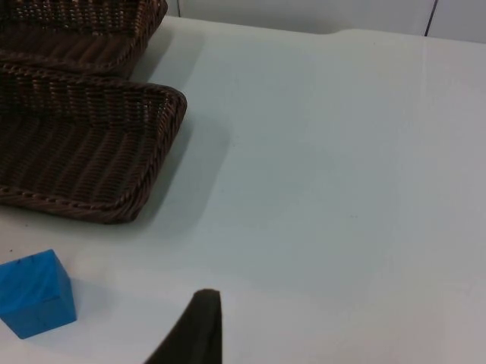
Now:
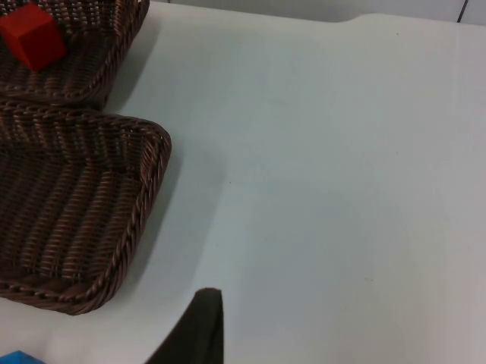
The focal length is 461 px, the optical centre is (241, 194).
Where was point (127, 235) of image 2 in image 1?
[150, 164]
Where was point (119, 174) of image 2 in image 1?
[138, 134]
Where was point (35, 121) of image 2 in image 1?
[68, 88]
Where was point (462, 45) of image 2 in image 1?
[428, 52]
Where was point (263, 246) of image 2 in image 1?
[264, 191]
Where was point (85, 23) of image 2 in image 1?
[110, 26]
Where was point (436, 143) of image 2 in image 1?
[409, 120]
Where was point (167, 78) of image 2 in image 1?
[179, 70]
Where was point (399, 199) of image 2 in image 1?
[379, 158]
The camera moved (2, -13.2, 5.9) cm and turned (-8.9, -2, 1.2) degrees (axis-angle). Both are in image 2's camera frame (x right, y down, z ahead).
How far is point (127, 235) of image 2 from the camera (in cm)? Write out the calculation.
Match in image 1: (150, 164)
Lens distortion: small
Corrected for the turn = (150, 164) rotated by (8.9, 2, -1.2) degrees = (163, 93)
Shift in y = 93 - 235 = -142 px
Pixels from centre = 93 - 194 = -101 px
Depth = (focal length × move down - pixels from centre × move ahead) / shift = (461 × (-13.2) - (-101) × 5.9) / (-142) = (-6085.2 - (-595.9)) / (-142) = -5489.3 / (-142) = 38.7 cm
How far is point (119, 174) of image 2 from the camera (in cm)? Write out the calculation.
Match in image 1: (138, 134)
Lens distortion: small
Corrected for the turn = (138, 134) rotated by (8.9, 2, -1.2) degrees = (150, 62)
Shift in y = 62 - 174 = -112 px
Pixels from centre = 62 - 194 = -132 px
Depth = (focal length × move down - pixels from centre × move ahead) / shift = (461 × (-13.2) - (-132) × 5.9) / (-112) = (-6085.2 - (-778.8)) / (-112) = -5306.4 / (-112) = 47.4 cm
